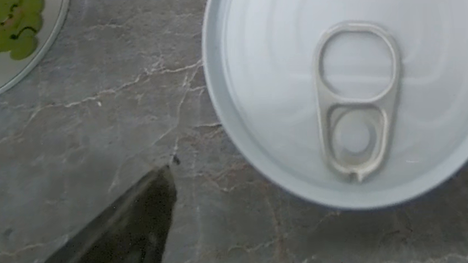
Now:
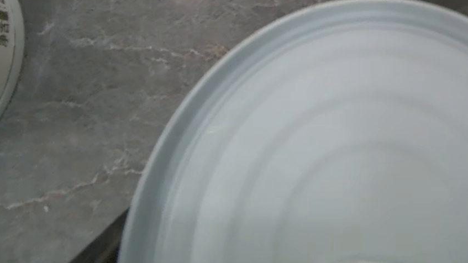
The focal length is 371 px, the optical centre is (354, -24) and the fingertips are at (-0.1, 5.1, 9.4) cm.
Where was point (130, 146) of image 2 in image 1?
[164, 52]
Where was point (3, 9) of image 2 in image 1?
out of view
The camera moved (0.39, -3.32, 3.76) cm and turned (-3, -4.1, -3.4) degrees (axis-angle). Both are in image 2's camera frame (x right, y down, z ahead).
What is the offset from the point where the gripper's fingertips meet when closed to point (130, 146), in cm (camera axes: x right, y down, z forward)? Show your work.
Same point in image 1: (164, 52)
Lens distortion: small
Without the rotation = (164, 52) rotated by (3, 4.1, 3.4) degrees = (194, 20)
Shift in y = 20 - 146 = -126 px
Pixels from centre = 20 - (-24) = 44 px
Depth = (focal length * move down - pixels from centre * move ahead) / shift = (371 * (-3.32) - 44 * 3.76) / (-126) = (-1231.72 - 165.44) / (-126) = -1397.16 / (-126) = 11.1 cm
Right of the camera: about -6.8 cm
Down from the camera: about 4.8 cm
From the fingertips = (right, down, depth) - fingertips = (-6.8, 4.8, 11.1) - (-0.1, 5.1, 9.4) = (-6.7, -0.3, 1.7) cm
Between the fingers? no
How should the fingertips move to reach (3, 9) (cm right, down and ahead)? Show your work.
Same point in image 1: out of view, so can't triangulate
Depth by eye: about 12.1 cm
Right of the camera = (x - centre x) * depth / focal length = (3 - 354) * 12.1 / 371 = -11.4 cm
Down from the camera = (y - centre y) * depth / focal length = (9 - (-24)) * 12.1 / 371 = 1.1 cm
From the fingertips = (right, down, depth) - fingertips = (-11.4, 1.1, 12.1) - (-0.1, 5.1, 9.4) = (-11.3, -4.0, 2.7) cm
Between the fingers? no
